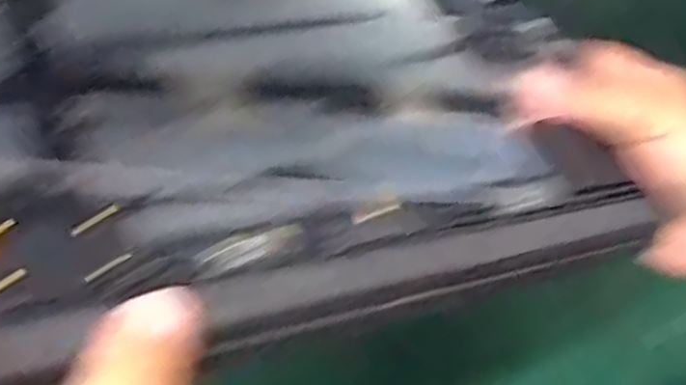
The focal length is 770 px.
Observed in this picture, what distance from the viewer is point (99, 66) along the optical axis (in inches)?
9.64

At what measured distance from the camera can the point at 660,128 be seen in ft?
0.837

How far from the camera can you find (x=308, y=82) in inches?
10.19

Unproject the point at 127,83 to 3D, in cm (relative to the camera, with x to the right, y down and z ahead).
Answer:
(-6.1, -3.2, 24.3)

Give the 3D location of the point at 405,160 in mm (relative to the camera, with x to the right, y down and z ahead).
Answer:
(20, -10, 244)

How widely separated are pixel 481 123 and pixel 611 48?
0.078 meters

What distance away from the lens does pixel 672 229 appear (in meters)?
0.266

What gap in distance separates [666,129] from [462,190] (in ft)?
0.259

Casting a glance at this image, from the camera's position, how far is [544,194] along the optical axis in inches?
9.68

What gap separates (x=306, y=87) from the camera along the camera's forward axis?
0.841 feet

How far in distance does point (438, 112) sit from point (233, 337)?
106 mm

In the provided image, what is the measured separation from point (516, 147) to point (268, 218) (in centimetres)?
9.0

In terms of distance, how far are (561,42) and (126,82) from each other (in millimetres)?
172

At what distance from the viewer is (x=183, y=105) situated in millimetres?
241

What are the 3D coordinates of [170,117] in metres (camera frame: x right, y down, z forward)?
(-0.048, -0.022, 0.237)

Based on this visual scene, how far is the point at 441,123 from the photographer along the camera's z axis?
26.0 cm

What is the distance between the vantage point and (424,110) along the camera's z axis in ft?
0.860
